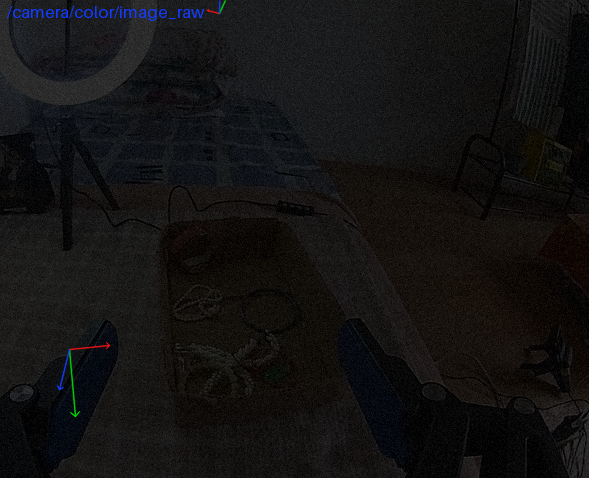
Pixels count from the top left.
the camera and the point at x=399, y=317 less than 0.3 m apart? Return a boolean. False
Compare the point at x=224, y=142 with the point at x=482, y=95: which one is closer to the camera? The point at x=224, y=142
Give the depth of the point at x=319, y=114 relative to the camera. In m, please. Approximately 1.72 m
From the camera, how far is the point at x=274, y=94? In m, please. Approximately 1.62 m
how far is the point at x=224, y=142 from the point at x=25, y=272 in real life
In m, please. Approximately 0.69 m
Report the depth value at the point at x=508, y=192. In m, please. Approximately 2.06 m
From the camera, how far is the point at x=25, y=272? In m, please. Approximately 0.37 m
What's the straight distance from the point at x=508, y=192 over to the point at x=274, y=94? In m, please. Approximately 1.72 m
